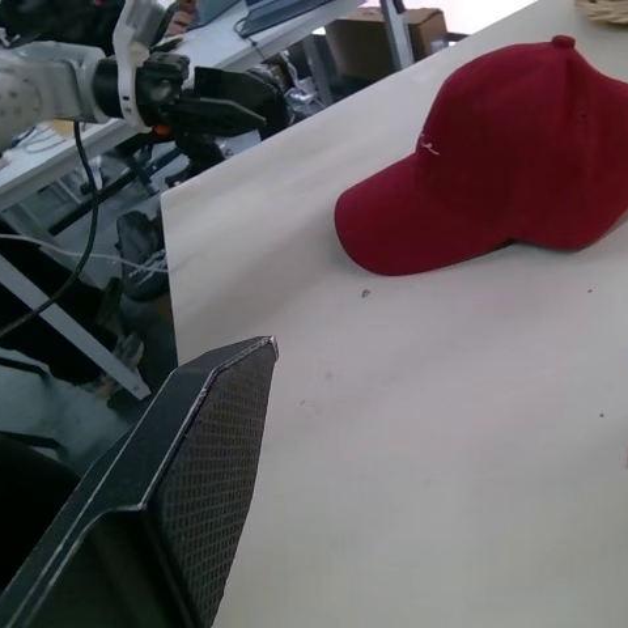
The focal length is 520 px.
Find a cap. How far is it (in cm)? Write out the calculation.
Pixel: (513, 158)
Opposite edges: (421, 272), (602, 73)
Apparent span = sqrt((602 - 421)**2 + (272 - 73)**2) = 269 px
True span ~ 18.6 cm
Depth = focal length * true span / apparent span = 520 * 18.6 / 269 = 36.0 cm
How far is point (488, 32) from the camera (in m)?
0.705
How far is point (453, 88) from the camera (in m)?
0.378
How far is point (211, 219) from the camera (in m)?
0.583
